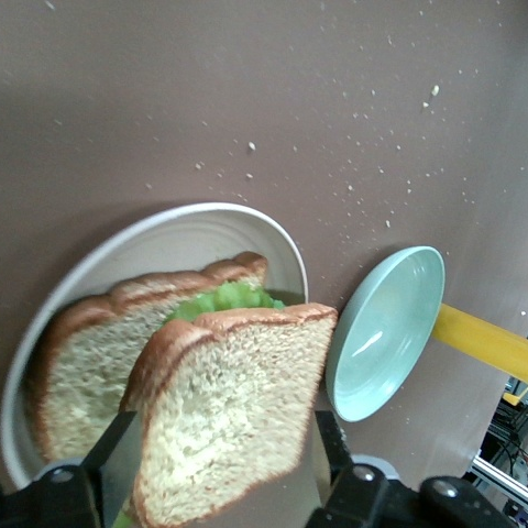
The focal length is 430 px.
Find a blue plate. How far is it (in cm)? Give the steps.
Pixel: (387, 319)
Edge pixels: (340, 416), (425, 247)
Size in pixels = sqrt((425 - 340)^2 + (416 - 247)^2) = 189 px
Real size ≈ 19.9 cm
Distance = focal length * real size / size in pixels = 430 * 19.9 / 189 = 45.3 cm
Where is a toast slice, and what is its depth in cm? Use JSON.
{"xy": [223, 384], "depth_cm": 19.2}
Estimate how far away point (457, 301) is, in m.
0.664
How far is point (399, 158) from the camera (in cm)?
38.8
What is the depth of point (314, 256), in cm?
34.8
